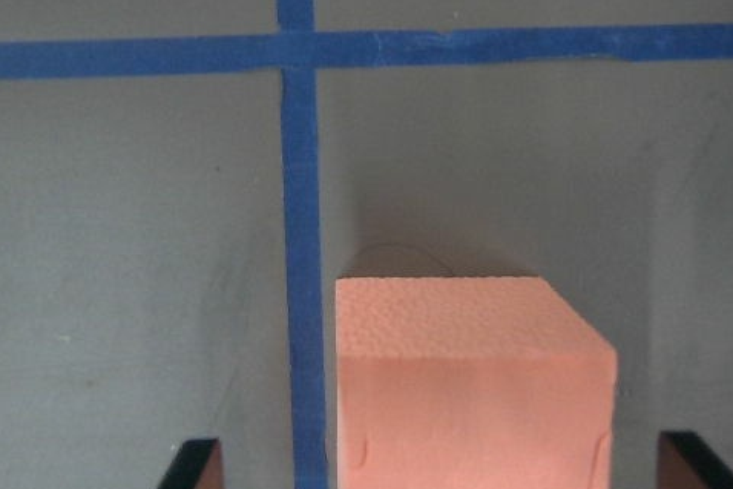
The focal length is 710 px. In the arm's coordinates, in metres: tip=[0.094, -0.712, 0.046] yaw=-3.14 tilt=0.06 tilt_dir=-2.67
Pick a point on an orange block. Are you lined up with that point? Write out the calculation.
Orange block: pixel (476, 383)
Going straight down, the gripper lands at: (434, 451)
Gap right in the image ≈ 0.007 m
Gap up in the image ≈ 0.020 m
Image right, in the arm's axes = (cos(yaw), sin(yaw)) = (cos(-3.14), sin(-3.14)) = (-1.000, -0.002)
Image up, in the arm's axes = (-sin(yaw), cos(yaw)) = (0.002, -1.000)
Move = gap right × image right + gap up × image up = 0.007 × (-1.000, -0.002) + 0.020 × (0.002, -1.000) = (-0.007, -0.020) m
New position = tip + move = (0.094, -0.712) + (-0.007, -0.020) = (0.087, -0.732) m
Distance to move = √((-0.007)² + (-0.020)²) = 0.021 m
Lined up (within 0.02 m)? 0.021 ≥ 0.02, so no
